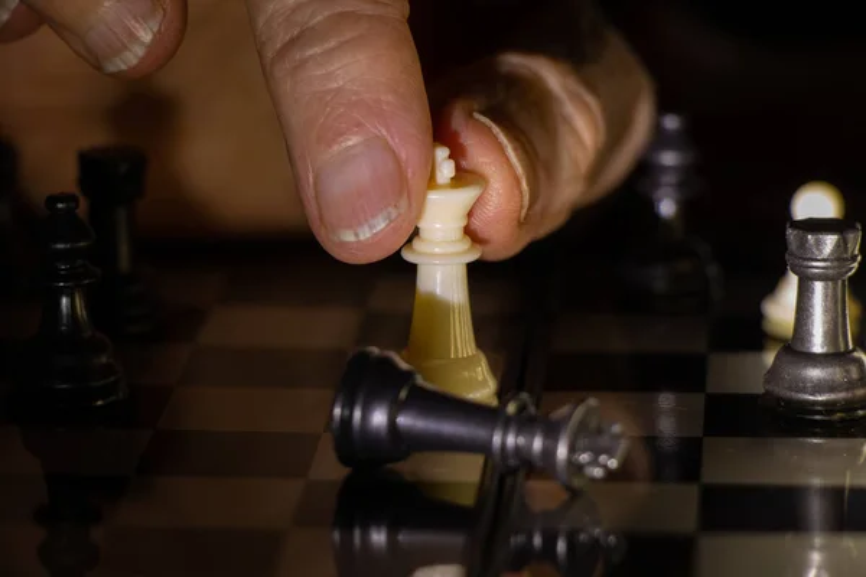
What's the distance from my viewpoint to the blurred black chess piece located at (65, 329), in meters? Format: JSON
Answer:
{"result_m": 0.300}
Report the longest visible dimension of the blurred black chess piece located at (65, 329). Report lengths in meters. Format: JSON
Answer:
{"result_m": 0.030}
